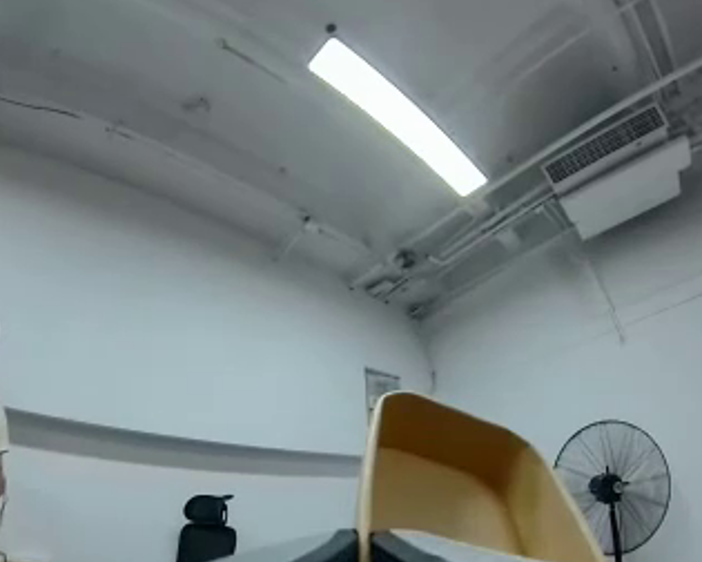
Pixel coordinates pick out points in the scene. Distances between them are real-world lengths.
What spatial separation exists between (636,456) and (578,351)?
1.041 metres

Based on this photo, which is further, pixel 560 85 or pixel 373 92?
pixel 560 85

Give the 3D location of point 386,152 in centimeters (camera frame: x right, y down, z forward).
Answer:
(26.1, -97.6, 257.1)

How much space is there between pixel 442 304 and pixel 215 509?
3.035m

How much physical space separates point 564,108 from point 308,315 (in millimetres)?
2585

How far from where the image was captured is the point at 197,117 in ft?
7.255

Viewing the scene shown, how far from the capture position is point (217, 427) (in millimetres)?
1835

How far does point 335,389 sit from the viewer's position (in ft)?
8.477

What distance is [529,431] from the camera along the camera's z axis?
7.938 ft

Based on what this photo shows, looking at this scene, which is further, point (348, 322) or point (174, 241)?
point (348, 322)

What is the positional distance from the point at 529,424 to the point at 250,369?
2.313 meters

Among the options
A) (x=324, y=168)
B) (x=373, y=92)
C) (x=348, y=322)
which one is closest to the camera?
(x=373, y=92)

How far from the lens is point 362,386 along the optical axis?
2784 millimetres

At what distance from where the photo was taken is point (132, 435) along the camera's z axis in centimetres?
159.3

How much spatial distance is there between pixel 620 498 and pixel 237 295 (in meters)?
2.907

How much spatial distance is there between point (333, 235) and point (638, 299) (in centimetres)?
247.5

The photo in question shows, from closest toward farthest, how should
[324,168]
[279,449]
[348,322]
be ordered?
[279,449] → [324,168] → [348,322]

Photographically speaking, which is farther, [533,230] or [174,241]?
[533,230]

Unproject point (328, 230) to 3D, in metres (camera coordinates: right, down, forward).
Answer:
(-0.171, -0.390, 2.651)

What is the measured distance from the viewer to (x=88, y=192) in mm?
2022

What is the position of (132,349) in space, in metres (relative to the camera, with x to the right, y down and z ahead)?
(-1.279, 0.340, 1.750)

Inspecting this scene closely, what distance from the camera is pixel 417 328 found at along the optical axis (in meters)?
3.757

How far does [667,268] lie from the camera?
2.084m
